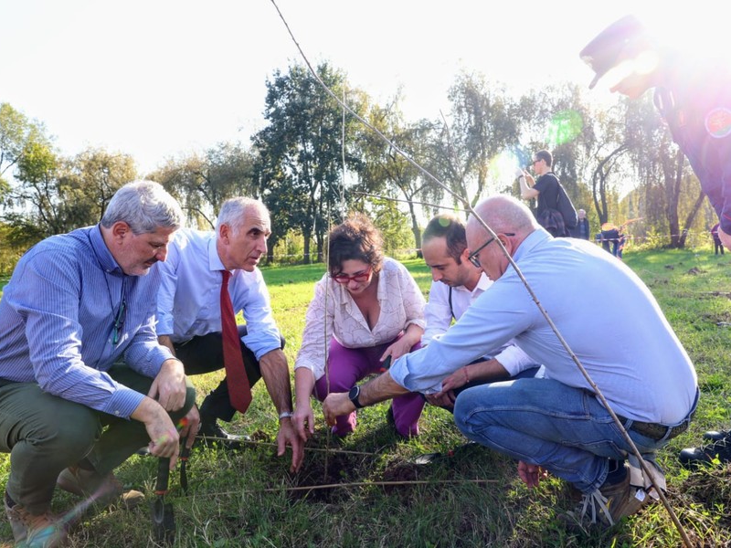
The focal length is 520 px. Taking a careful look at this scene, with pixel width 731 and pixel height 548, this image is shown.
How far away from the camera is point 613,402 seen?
2188 millimetres

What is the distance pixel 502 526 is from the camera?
2367mm

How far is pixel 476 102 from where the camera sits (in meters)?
28.4

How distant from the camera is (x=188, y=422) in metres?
2.85

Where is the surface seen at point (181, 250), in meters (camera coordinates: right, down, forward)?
(-1.25, -0.16, 3.56)

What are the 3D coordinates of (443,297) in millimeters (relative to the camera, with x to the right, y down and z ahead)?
(542, 161, 3558)

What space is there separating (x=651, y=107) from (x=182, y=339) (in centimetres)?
2728

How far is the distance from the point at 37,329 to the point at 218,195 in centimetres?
3870

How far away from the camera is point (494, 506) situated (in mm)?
2500

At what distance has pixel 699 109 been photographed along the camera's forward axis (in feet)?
8.50

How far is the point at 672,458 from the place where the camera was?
112 inches

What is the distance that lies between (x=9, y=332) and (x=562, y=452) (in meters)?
2.60

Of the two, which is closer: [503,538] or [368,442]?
[503,538]

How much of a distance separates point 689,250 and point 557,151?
10.1 metres

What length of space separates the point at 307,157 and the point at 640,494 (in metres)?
31.6

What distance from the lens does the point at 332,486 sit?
2773 mm

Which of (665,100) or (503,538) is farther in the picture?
(665,100)

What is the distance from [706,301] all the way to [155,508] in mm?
7942

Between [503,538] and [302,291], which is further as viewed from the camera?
[302,291]

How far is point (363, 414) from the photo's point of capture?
3.95 m

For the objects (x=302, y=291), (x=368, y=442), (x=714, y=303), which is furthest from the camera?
(x=302, y=291)

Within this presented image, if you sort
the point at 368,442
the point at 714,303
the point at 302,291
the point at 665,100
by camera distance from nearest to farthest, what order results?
the point at 665,100 → the point at 368,442 → the point at 714,303 → the point at 302,291

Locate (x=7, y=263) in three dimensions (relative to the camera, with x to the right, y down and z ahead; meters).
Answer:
(-23.79, -0.70, 35.17)
